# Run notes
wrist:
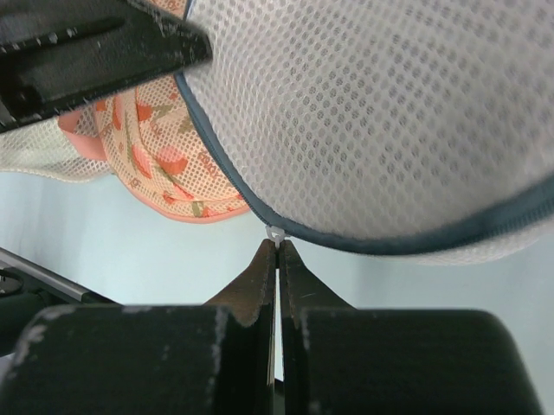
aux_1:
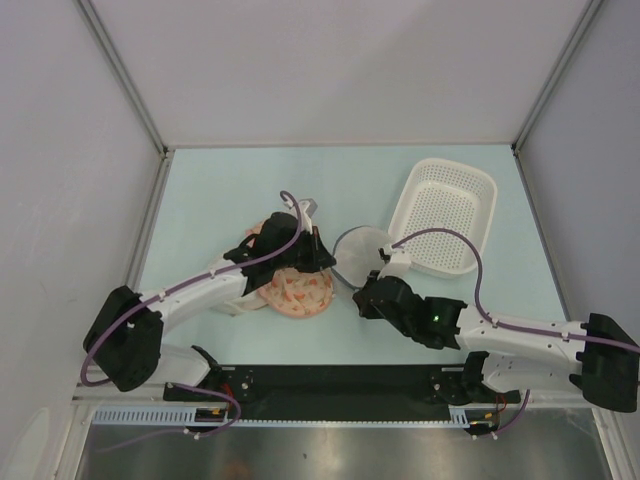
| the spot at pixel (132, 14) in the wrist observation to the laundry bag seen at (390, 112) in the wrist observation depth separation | 1.1 inches |
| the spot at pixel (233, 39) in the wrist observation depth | 5.4 inches |
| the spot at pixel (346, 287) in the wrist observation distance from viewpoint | 9.5 inches |
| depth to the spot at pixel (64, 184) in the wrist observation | 15.7 inches |
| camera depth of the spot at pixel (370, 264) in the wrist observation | 9.2 inches |
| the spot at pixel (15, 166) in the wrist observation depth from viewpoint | 12.0 inches |
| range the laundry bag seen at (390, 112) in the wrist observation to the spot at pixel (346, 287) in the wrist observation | 6.5 inches |
